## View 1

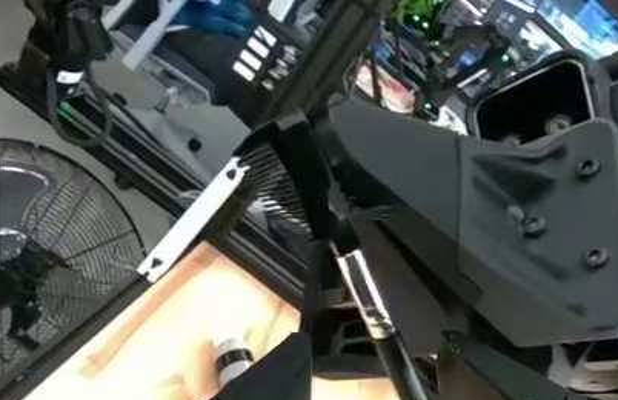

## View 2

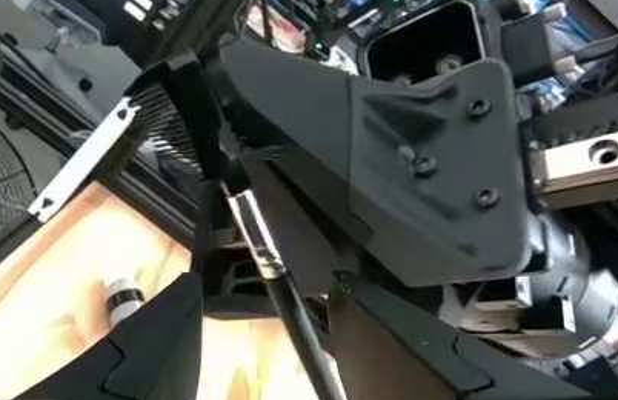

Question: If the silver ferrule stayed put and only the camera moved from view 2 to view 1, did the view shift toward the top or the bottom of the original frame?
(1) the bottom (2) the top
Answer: (2)

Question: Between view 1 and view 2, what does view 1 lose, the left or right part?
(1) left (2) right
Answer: (2)

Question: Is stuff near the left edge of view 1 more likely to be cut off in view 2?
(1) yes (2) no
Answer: (1)

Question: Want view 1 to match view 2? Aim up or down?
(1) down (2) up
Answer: (1)

